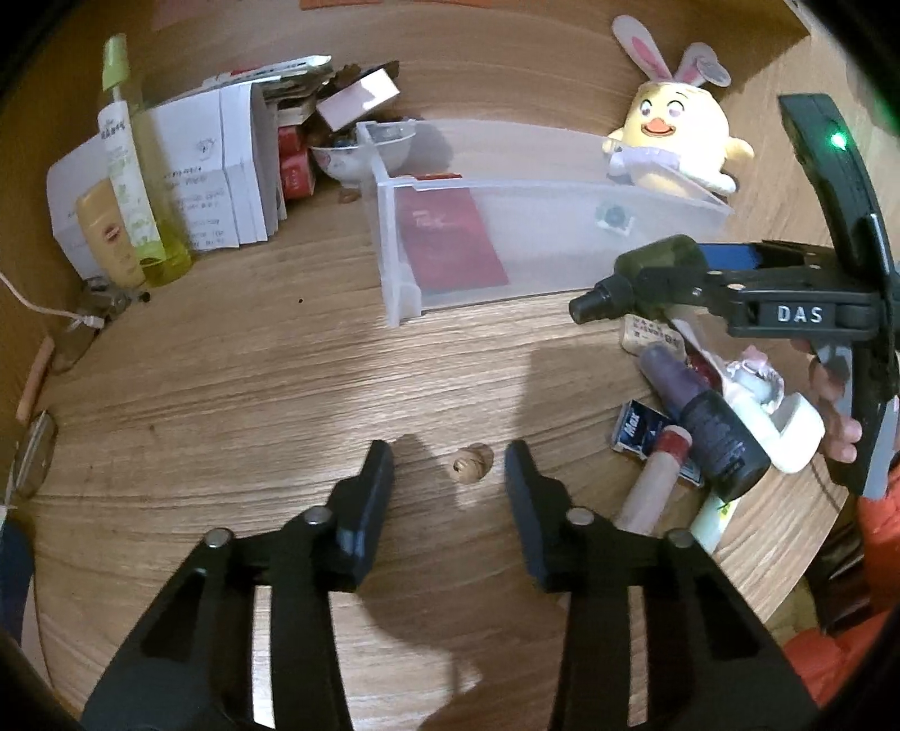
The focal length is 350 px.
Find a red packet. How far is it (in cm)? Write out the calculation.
Location: (448, 247)
Endpoints: (406, 254), (484, 224)
Size in pixels = √((484 - 406)² + (254 - 224)²) = 84 px
True size ≈ 3.8 cm
Depth = focal length · true size / size in pixels = 350 · 3.8 / 84 = 15.8 cm
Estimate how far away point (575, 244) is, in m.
0.17
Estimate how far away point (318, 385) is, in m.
0.15
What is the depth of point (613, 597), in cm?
4.9
